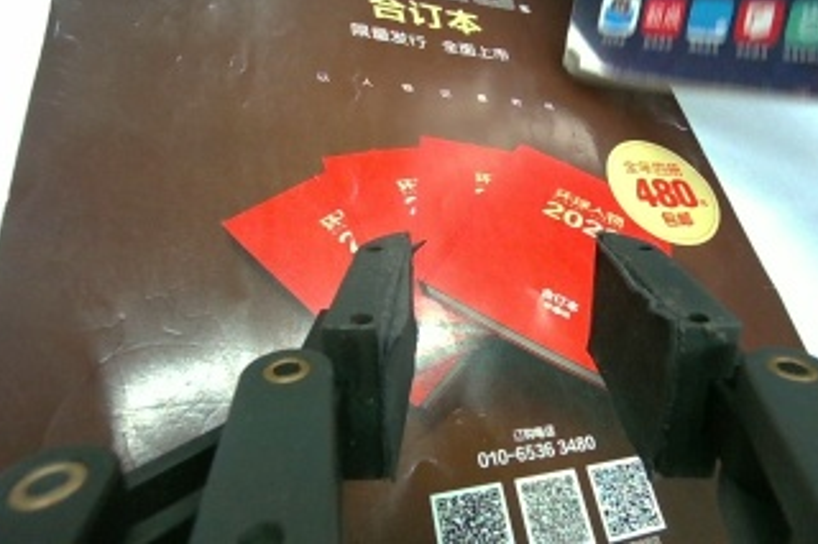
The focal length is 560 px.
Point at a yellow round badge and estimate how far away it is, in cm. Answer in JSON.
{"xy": [665, 195], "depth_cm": 19.1}
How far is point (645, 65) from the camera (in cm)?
19.9
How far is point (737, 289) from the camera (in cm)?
17.9
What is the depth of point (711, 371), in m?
0.07
